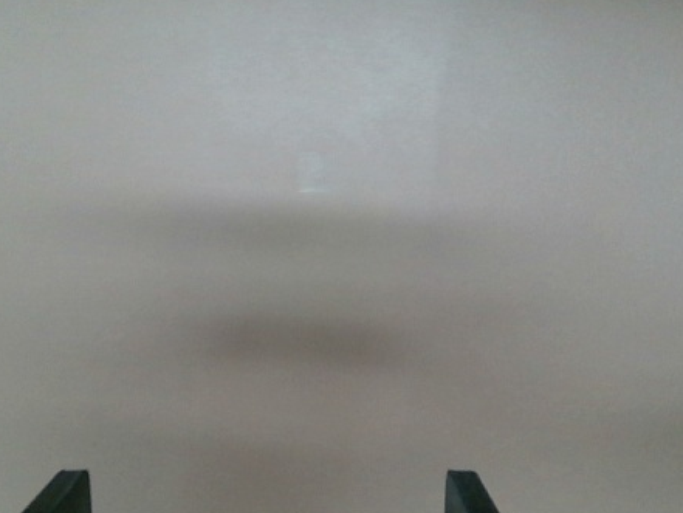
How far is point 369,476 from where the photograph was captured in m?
0.52

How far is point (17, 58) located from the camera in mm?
443

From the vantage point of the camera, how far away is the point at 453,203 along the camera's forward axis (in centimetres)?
47.7

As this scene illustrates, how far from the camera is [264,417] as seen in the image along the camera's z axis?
1.670 ft

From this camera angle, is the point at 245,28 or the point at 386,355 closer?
the point at 245,28

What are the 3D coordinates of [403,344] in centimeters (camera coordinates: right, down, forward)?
(5.1, 7.3, 50.0)

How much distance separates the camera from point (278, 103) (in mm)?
457

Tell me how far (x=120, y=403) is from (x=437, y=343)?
0.27 metres

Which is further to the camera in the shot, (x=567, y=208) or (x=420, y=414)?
(x=420, y=414)

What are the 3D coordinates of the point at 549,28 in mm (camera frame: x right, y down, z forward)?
(153, -169, 452)

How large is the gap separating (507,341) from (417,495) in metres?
0.16

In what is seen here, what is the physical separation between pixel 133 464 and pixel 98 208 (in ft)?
0.74

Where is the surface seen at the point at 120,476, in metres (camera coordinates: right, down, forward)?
(-0.195, 0.194, 0.516)

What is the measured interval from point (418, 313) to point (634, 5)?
280 millimetres

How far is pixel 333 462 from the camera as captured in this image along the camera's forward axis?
51.9cm

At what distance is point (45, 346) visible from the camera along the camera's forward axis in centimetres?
49.0

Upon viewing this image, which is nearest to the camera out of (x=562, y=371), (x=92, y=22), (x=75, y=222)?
(x=92, y=22)

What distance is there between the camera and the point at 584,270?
0.49 meters

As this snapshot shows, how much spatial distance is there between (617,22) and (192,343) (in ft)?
1.35

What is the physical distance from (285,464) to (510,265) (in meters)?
0.25

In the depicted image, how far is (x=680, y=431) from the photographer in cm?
52.3

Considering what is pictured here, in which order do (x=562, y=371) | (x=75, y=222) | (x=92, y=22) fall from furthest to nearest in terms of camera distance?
(x=562, y=371), (x=75, y=222), (x=92, y=22)

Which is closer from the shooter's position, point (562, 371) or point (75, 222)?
point (75, 222)
